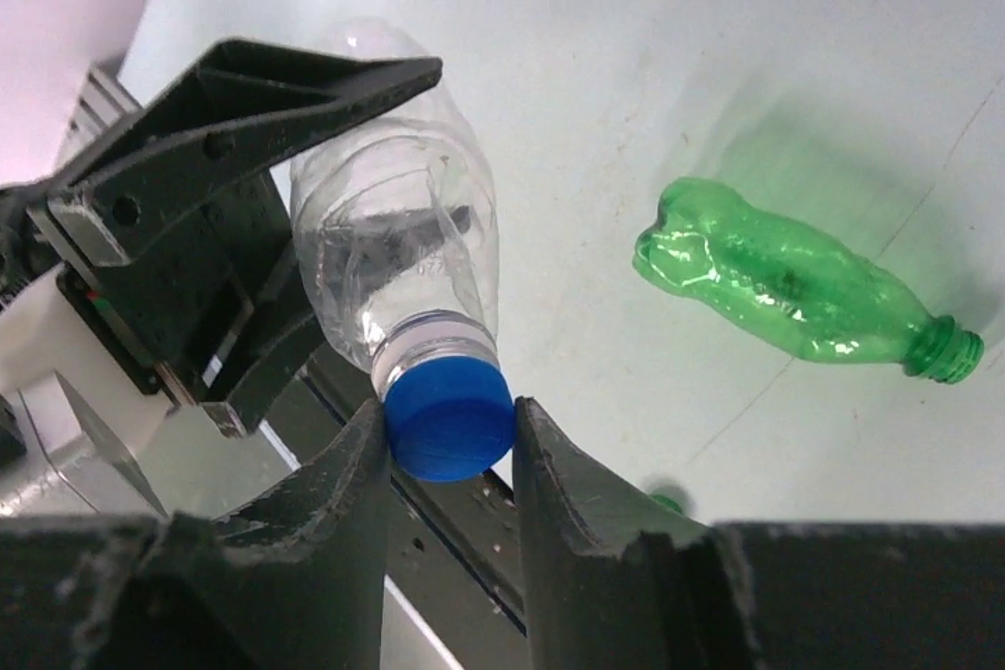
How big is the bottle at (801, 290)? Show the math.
Actual size ~ 15.3 cm
Edge pixels: (658, 217), (966, 374)
Apparent size = sqrt((966 - 658)**2 + (374 - 217)**2) = 346 px
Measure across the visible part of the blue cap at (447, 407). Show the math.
Actual size ~ 2.9 cm
Edge pixels: (435, 359), (465, 478)
Apparent size = sqrt((465 - 435)**2 + (478 - 359)**2) = 123 px
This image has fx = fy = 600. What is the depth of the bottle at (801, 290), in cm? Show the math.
Distance from the camera = focal length * actual size / apparent size = 600 * 15.3 / 346 = 26.5 cm
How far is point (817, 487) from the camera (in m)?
0.317
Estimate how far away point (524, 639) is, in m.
0.400
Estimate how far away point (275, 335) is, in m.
0.209
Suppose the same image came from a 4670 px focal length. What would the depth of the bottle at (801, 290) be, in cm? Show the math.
Distance from the camera = focal length * actual size / apparent size = 4670 * 15.3 / 346 = 206.5 cm
